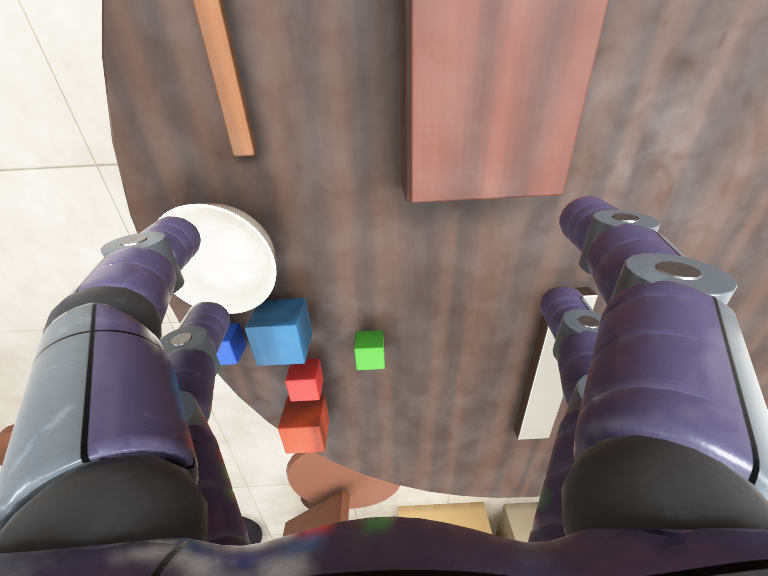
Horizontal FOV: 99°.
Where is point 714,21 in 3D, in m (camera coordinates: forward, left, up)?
(0.240, -0.243, 0.196)

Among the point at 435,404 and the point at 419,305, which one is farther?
the point at 435,404

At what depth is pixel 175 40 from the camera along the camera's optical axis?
237mm

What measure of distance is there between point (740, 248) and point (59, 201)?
1601 mm

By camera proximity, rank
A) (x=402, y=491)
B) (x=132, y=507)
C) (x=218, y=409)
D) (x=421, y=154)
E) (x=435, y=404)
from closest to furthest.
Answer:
(x=132, y=507) → (x=421, y=154) → (x=435, y=404) → (x=218, y=409) → (x=402, y=491)

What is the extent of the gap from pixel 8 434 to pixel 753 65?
1.620 meters

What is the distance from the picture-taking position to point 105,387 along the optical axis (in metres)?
0.053

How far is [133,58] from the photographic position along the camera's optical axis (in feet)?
0.792

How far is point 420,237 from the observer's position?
320mm

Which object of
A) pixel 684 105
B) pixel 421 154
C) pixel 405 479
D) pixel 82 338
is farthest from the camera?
pixel 405 479

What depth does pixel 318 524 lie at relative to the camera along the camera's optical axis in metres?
1.062

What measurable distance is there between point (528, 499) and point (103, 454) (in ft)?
8.578

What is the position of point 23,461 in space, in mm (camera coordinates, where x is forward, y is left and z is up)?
(42, 47, -23)

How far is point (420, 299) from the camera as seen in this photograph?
357mm

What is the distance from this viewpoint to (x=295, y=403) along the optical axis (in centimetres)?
41.6

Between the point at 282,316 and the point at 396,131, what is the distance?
200 millimetres

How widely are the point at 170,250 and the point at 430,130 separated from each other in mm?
174

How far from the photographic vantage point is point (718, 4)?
235mm

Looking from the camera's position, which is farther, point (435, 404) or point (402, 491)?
point (402, 491)

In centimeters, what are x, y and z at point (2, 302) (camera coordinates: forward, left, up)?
(123.5, 144.6, -5.5)

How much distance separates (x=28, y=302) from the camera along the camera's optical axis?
4.064 feet

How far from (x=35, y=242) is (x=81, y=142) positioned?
43.5cm

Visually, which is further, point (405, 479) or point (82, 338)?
point (405, 479)
